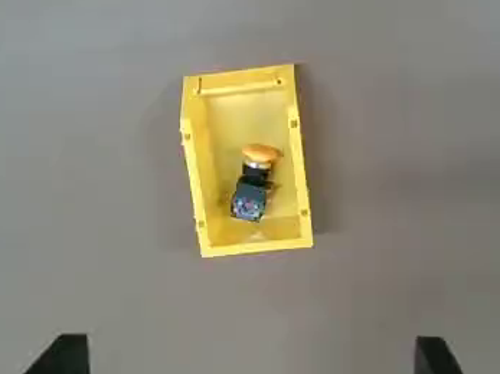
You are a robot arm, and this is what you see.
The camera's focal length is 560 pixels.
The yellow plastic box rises 75 millimeters from the table.
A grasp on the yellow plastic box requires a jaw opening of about 112 millimeters.
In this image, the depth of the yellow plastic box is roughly 597 millimeters.
